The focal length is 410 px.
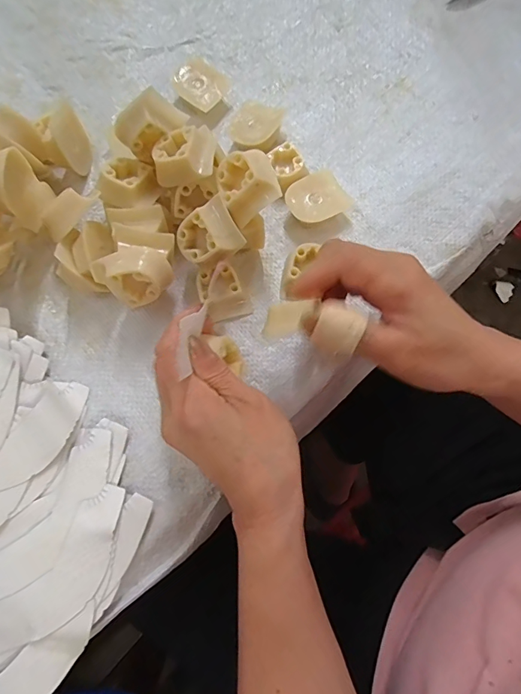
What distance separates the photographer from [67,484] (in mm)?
275

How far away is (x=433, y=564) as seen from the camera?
31.9 cm

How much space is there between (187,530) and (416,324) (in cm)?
19.9

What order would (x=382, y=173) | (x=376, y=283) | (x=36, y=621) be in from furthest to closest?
(x=382, y=173), (x=36, y=621), (x=376, y=283)

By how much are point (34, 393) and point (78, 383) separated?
1.15 inches

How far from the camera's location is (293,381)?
0.292 meters

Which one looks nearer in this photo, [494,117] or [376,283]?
[376,283]

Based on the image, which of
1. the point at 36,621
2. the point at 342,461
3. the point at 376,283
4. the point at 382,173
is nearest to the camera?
the point at 376,283

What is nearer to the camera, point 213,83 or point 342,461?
point 213,83

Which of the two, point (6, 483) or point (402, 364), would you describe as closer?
point (402, 364)

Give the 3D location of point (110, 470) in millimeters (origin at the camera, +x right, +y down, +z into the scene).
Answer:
(-99, 82, 274)

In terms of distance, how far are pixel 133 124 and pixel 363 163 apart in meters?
0.182

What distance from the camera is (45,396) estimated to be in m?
0.277

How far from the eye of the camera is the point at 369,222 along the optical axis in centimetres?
32.3

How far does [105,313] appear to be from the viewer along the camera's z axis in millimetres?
310

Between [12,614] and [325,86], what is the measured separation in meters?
0.450

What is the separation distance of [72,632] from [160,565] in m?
0.059

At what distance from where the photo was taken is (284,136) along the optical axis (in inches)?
13.61

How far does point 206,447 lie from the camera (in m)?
0.218

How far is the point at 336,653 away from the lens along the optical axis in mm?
238

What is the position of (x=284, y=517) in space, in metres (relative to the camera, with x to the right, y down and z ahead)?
(0.013, 0.091, 0.222)

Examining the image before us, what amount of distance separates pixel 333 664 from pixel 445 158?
0.362 meters

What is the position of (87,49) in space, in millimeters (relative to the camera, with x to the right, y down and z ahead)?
(-153, -263, 365)
